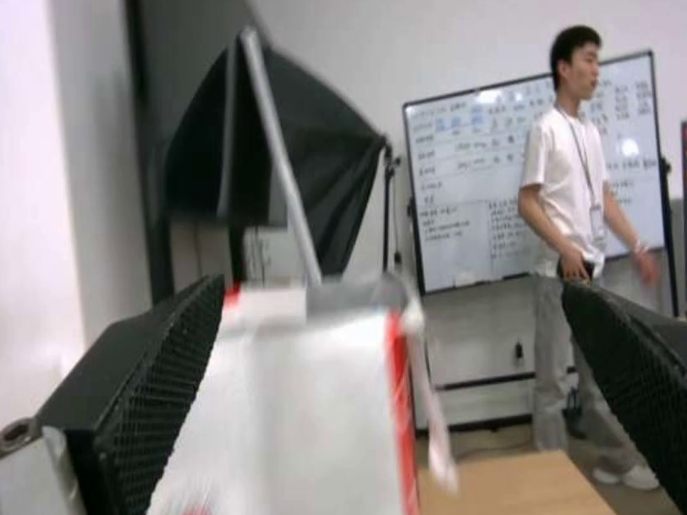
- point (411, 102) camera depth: 245.6 centimeters.
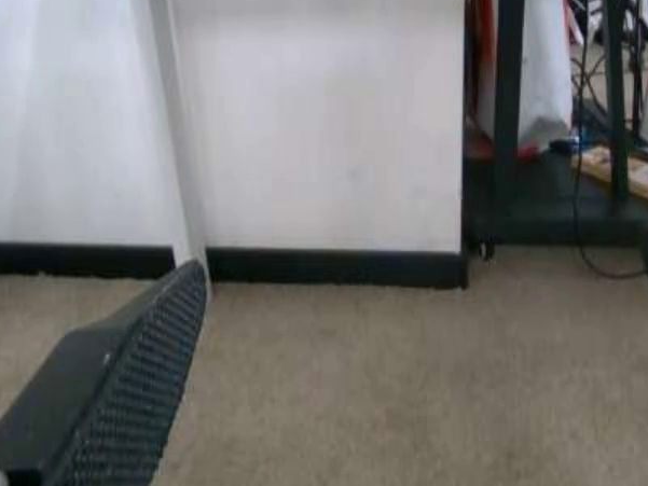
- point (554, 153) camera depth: 108.7 centimeters.
